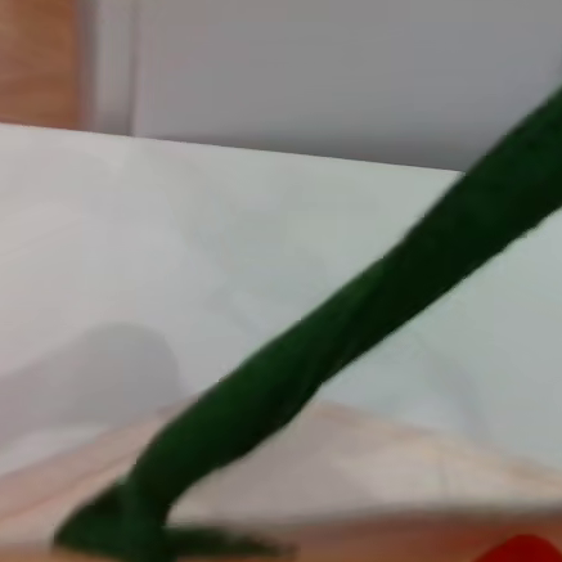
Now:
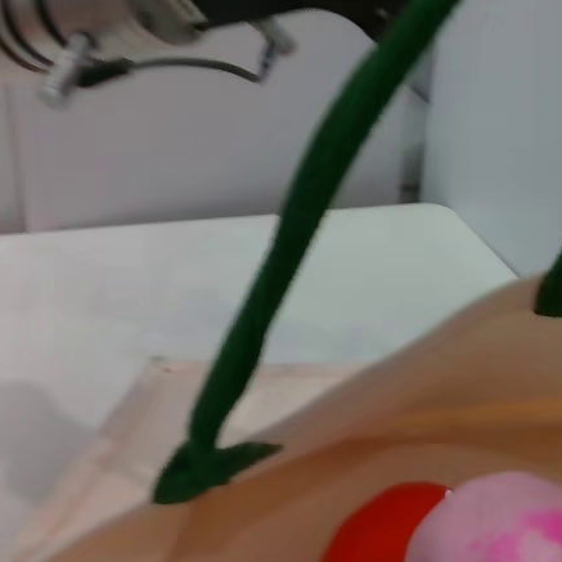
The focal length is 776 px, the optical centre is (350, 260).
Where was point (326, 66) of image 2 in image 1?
[483, 7]
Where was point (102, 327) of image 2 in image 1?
[196, 258]
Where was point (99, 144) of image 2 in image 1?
[222, 53]
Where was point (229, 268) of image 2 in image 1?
[338, 216]
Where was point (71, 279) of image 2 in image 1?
[170, 197]
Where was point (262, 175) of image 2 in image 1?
[386, 118]
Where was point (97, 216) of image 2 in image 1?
[205, 130]
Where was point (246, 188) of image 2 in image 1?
[366, 128]
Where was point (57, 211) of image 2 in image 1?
[165, 117]
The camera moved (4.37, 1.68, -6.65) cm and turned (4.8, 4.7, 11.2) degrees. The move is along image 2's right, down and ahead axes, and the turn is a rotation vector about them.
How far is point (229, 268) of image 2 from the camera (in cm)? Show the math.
Match in image 1: (338, 216)
Lens distortion: small
Without the rotation = (338, 216) rotated by (-4.8, -4.7, -11.2) degrees = (273, 290)
Parallax in x = 273 − 229 = 44 px
Pixels from centre = 273 − 350 = -77 px
Depth = (focal length × move right − pixels from centre × move ahead) / parallax = (776 × 4.37 − (-77) × (-6.65)) / 44 = (3391.12 − 512.05) / 44 = 2879.07 / 44 = 65.4 cm
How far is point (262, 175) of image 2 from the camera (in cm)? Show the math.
Match in image 1: (386, 118)
Lens distortion: small
Without the rotation = (386, 118) rotated by (-4.8, -4.7, -11.2) degrees = (301, 186)
Parallax in x = 301 − 262 = 39 px
Pixels from centre = 301 − 350 = -49 px
Depth = (focal length × move right − pixels from centre × move ahead) / parallax = (776 × 4.37 − (-49) × (-6.65)) / 39 = (3391.12 − 325.85) / 39 = 3065.27 / 39 = 78.6 cm
